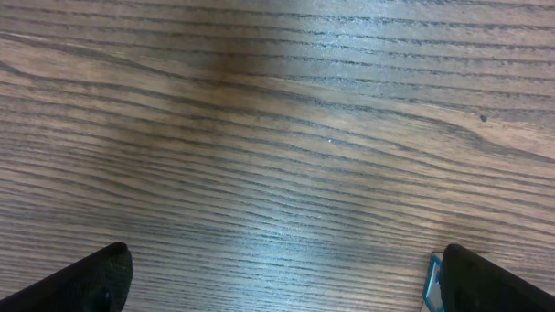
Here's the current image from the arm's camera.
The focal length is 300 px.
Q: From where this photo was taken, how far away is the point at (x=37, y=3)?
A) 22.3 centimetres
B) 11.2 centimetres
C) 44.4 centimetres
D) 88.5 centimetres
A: B) 11.2 centimetres
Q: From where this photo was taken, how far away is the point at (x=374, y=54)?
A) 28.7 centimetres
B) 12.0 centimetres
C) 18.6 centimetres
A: B) 12.0 centimetres
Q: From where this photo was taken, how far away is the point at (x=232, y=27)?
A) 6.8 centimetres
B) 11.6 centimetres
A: B) 11.6 centimetres
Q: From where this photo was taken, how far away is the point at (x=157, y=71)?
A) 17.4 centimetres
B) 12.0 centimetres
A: B) 12.0 centimetres
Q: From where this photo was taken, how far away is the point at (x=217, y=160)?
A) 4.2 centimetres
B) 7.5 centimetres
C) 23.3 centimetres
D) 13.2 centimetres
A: D) 13.2 centimetres
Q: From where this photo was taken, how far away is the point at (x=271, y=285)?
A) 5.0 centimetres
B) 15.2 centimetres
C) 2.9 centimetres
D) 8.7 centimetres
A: B) 15.2 centimetres
